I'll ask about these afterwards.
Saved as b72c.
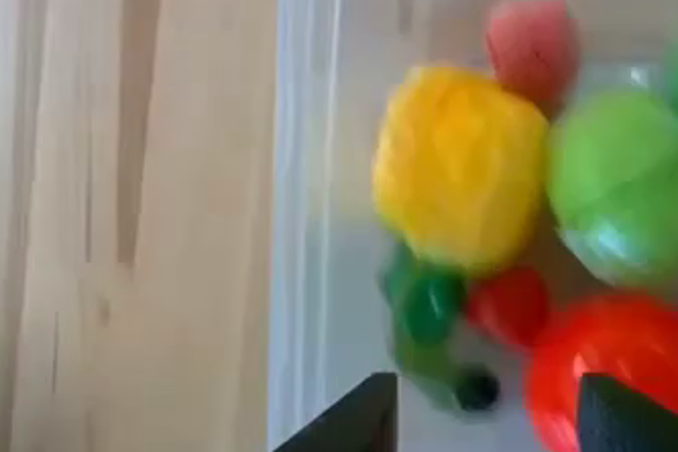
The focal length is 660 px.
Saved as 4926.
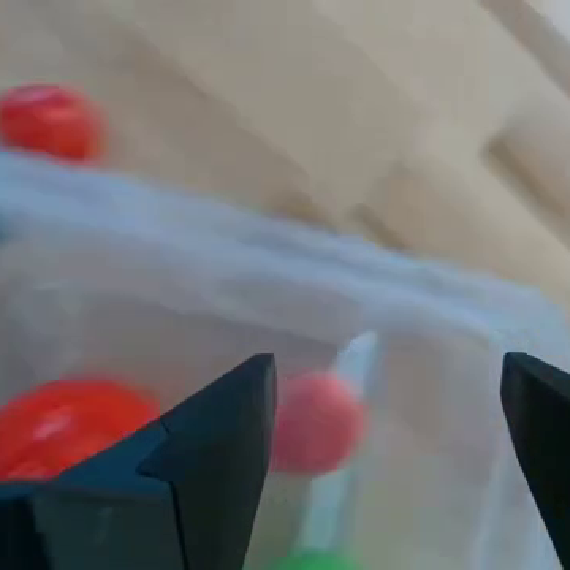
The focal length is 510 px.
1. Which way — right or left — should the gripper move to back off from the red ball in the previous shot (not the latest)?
left
